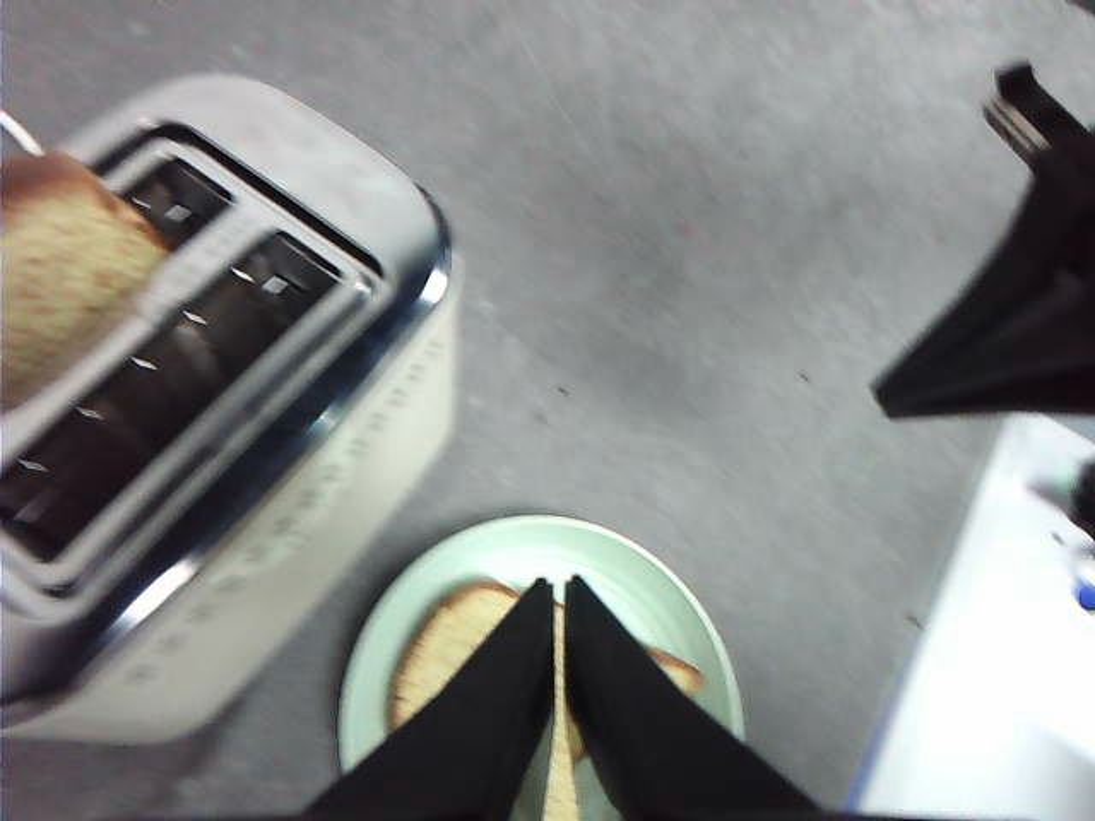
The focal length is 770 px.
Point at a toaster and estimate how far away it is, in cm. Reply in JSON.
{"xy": [257, 513], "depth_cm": 26.6}
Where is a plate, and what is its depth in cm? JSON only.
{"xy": [659, 589], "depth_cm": 44.2}
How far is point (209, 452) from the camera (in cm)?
26.3
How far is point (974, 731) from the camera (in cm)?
44.5
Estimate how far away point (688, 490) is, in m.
0.48
